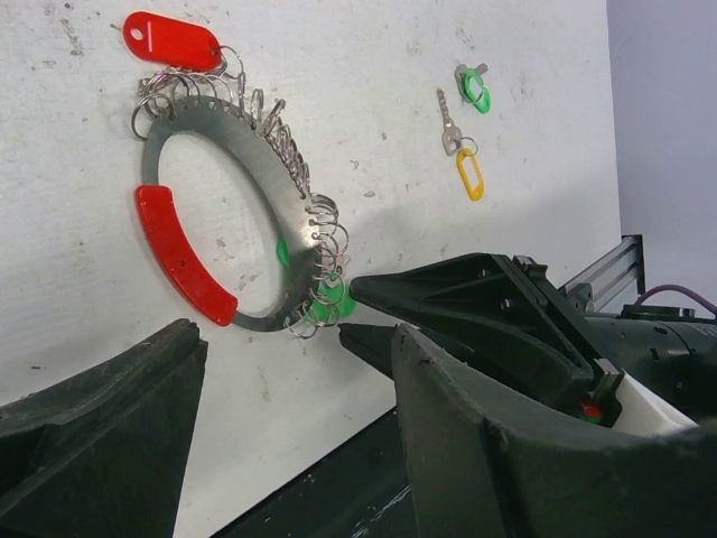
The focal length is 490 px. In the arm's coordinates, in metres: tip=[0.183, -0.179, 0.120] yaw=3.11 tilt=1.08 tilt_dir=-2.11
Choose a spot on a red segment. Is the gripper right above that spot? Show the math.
Red segment: pixel (179, 256)
Spot straight below the gripper: (144, 308)
Error right in the image ~ 0.015 m
Error up in the image ~ 0.025 m
Image right, in the arm's axes = (cos(yaw), sin(yaw)) = (cos(3.11), sin(3.11)) = (-1.000, 0.032)
Image up, in the arm's axes = (-sin(yaw), cos(yaw)) = (-0.032, -1.000)
Move = error right * image right + error up * image up = 0.015 * (-1.000, 0.032) + 0.025 * (-0.032, -1.000) = (-0.016, -0.025) m
Target = tip + move = (0.183, -0.179) + (-0.016, -0.025) = (0.167, -0.204) m
Distance to move = sqrt((-0.016)**2 + (-0.025)**2) = 0.030 m
Lined up (within 0.02 m)? 0.030 >= 0.02, so no
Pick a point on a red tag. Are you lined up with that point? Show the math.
Red tag: pixel (171, 38)
Spot straight below the gripper: (144, 308)
Error right in the image ~ 0.010 m
Error up in the image ~ 0.131 m
Image right, in the arm's axes = (cos(yaw), sin(yaw)) = (cos(3.11), sin(3.11)) = (-1.000, 0.032)
Image up, in the arm's axes = (-sin(yaw), cos(yaw)) = (-0.032, -1.000)
Move = error right * image right + error up * image up = 0.010 * (-1.000, 0.032) + 0.131 * (-0.032, -1.000) = (-0.014, -0.131) m
Target = tip + move = (0.183, -0.179) + (-0.014, -0.131) = (0.169, -0.310) m
Distance to move = sqrt((-0.014)**2 + (-0.131)**2) = 0.132 m
Lined up (within 0.02 m)? 0.132 >= 0.02, so no
